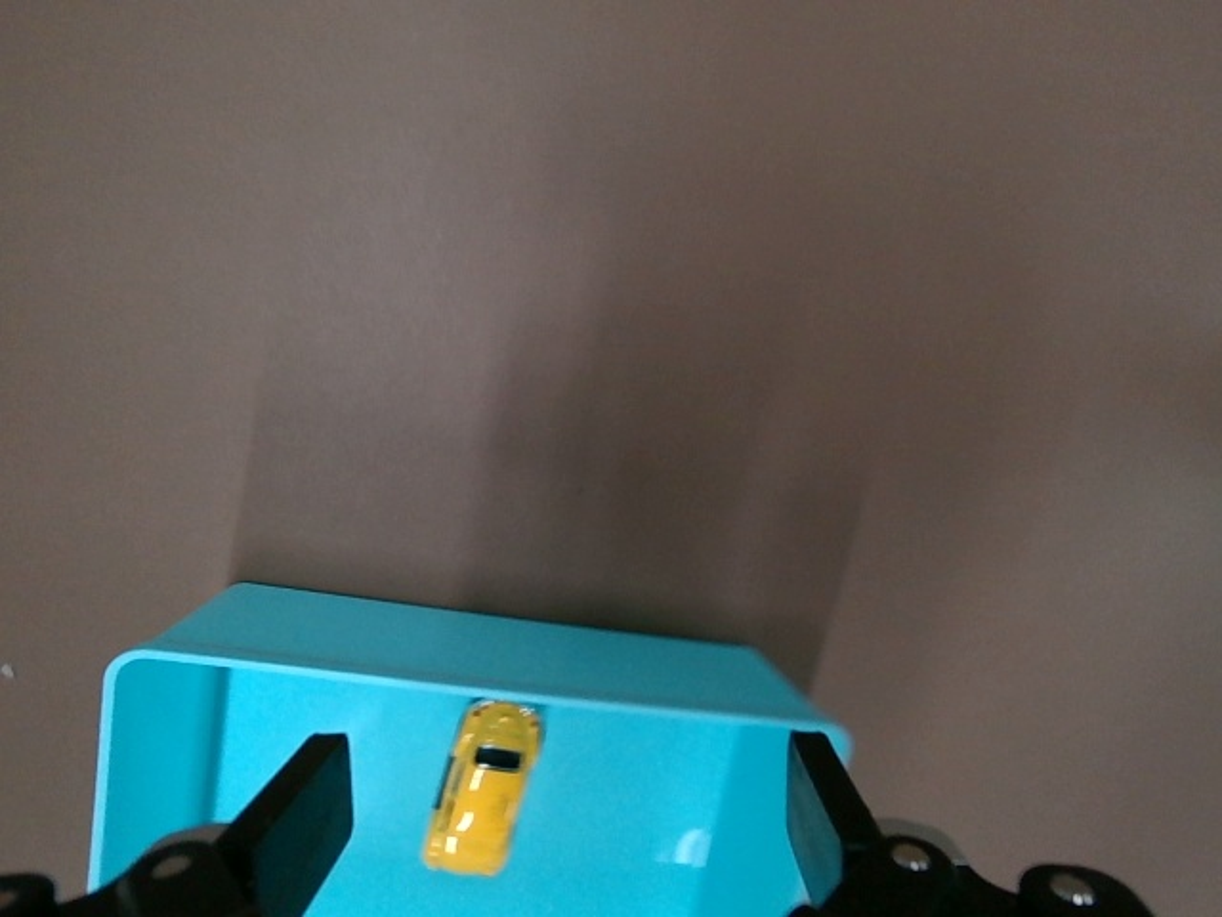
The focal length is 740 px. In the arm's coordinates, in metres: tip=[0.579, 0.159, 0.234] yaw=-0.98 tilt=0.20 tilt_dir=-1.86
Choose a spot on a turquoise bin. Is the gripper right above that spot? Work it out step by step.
Turquoise bin: at (652, 816)
Where the gripper would land: (539, 476)
Gap right in the picture ≈ 0.060 m
Gap up in the picture ≈ -0.218 m
Picture right, in the arm's axes = (cos(yaw), sin(yaw)) = (cos(-0.98), sin(-0.98)) = (0.557, -0.830)
Picture up, in the arm's axes = (-sin(yaw), cos(yaw)) = (0.830, 0.557)
Move = gap right × picture right + gap up × picture up = 0.060 × (0.557, -0.830) + (-0.218) × (0.830, 0.557) = (-0.148, -0.171) m
Goal = tip + move = (0.579, 0.159) + (-0.148, -0.171) = (0.431, -0.012) m
Length of the move = √((-0.148)² + (-0.171)²) = 0.226 m
Lined up (within 0.02 m)? 0.226 ≥ 0.02, so no
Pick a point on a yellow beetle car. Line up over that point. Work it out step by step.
Yellow beetle car: at (499, 740)
Where the gripper would land: (539, 476)
Gap right in the picture ≈ -0.029 m
Gap up in the picture ≈ -0.140 m
Picture right, in the arm's axes = (cos(yaw), sin(yaw)) = (cos(-0.98), sin(-0.98)) = (0.557, -0.830)
Picture up, in the arm's axes = (-sin(yaw), cos(yaw)) = (0.830, 0.557)
Move = gap right × picture right + gap up × picture up = -0.029 × (0.557, -0.830) + (-0.140) × (0.830, 0.557) = (-0.132, -0.054) m
Goal = tip + move = (0.579, 0.159) + (-0.132, -0.054) = (0.447, 0.105) m
Length of the move = √((-0.132)² + (-0.054)²) = 0.143 m
Lined up to begin with (within 0.02 m)? 0.143 ≥ 0.02, so no
